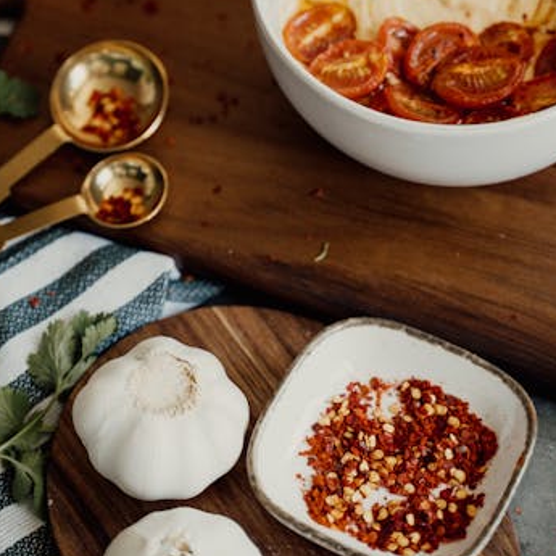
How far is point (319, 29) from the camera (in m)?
0.646
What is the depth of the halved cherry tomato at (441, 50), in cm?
62.7
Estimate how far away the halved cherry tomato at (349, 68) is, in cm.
62.3
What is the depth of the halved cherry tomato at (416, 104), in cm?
61.5
